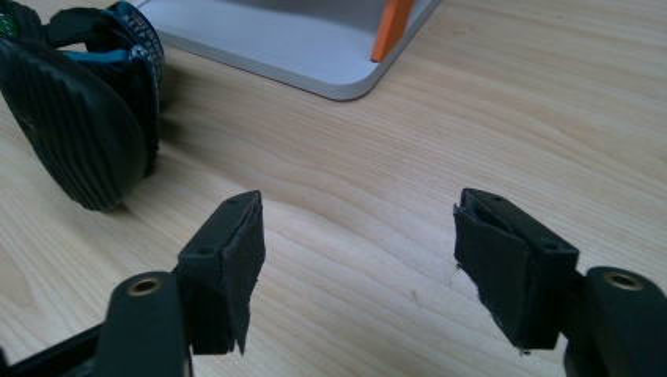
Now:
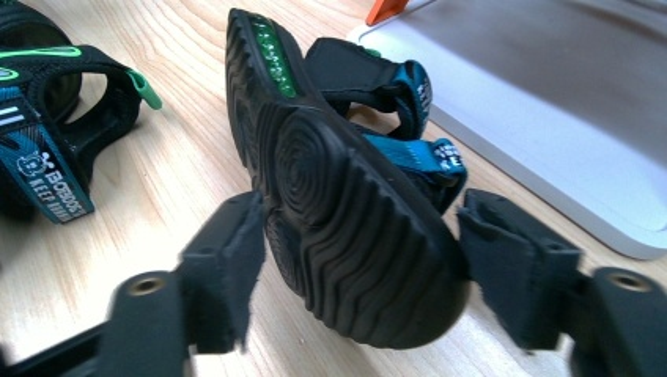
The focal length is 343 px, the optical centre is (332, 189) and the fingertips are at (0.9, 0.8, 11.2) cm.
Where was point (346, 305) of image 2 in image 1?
[75, 168]
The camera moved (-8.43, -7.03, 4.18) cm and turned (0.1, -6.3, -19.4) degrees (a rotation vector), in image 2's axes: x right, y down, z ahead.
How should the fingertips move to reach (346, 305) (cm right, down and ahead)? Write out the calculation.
In image 1: (75, 168)
Lens distortion: small
Without the rotation = (75, 168) rotated by (-0.1, 6.3, 19.4) degrees = (148, 98)
Shift in y = 98 − 305 = -207 px
Pixels from centre = 98 − 189 = -91 px
Depth = (focal length × move down − pixels from centre × move ahead) / shift = (343 × (-7.03) − (-91) × 4.18) / (-207) = (-2411.29 − (-380.38)) / (-207) = -2030.91 / (-207) = 9.8 cm
Right of the camera = (x − centre x) × depth / focal length = (346 − 332) × 9.8 / 343 = 0.4 cm
Down from the camera = (y − centre y) × depth / focal length = (305 − 189) × 9.8 / 343 = 3.3 cm
Offset = (right, down, depth) − fingertips = (0.4, 3.3, 9.8) − (0.9, 0.8, 11.2) = (-0.5, 2.5, -1.4) cm
If I closed now, would that point be between the fingertips? no
